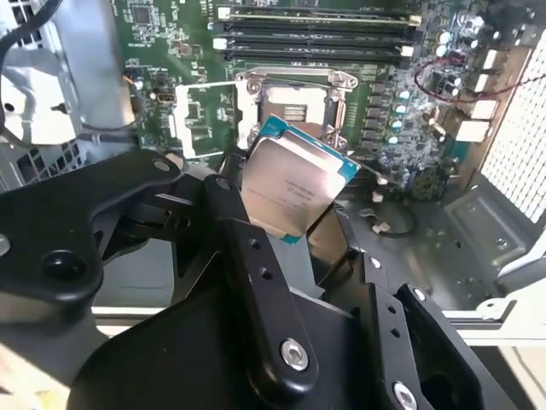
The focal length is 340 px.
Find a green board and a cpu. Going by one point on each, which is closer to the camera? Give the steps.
Green board: pixel (171, 26), depth ≈ 25.8 cm
Cpu: pixel (294, 189), depth ≈ 14.5 cm
Comparison: 14.5 < 25.8
Closer to the camera: cpu
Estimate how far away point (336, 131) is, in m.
0.305
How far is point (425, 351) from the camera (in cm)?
9.9
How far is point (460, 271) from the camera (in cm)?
26.5
